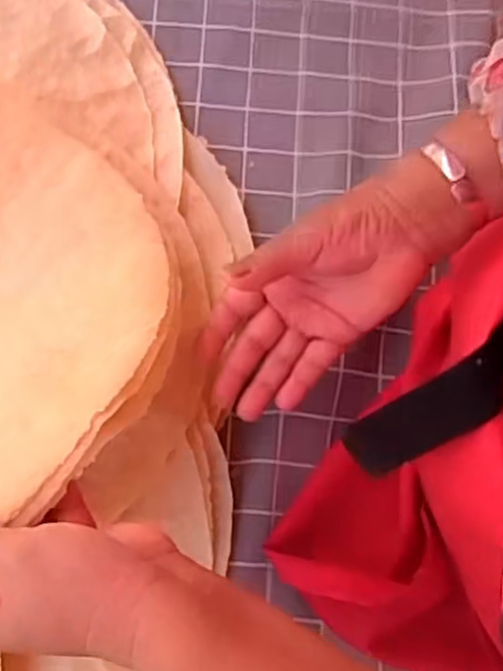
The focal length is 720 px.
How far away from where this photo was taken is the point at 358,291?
0.44 metres

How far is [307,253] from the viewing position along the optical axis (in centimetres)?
41.2

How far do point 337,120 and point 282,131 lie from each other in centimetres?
4.3

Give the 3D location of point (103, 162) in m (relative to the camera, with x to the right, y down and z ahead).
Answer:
(-0.108, -0.122, 0.511)

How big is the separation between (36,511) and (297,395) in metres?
0.19

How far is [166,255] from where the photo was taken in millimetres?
458

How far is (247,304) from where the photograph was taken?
0.46 metres

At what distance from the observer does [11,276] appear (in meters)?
0.45

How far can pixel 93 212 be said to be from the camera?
47.9 centimetres

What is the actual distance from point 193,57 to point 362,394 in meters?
0.30

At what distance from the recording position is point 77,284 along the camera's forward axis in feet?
1.45

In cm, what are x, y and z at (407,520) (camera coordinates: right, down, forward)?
(9.6, 12.0, 47.5)

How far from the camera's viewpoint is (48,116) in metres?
0.53

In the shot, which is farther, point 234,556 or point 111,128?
point 111,128

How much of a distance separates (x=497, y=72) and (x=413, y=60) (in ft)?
0.75

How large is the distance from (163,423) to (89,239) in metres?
0.13

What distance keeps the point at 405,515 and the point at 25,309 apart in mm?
275

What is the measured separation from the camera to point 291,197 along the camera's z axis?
569mm

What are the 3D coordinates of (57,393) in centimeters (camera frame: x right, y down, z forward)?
(-10.3, 3.1, 36.7)

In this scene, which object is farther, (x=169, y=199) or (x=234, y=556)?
(x=169, y=199)
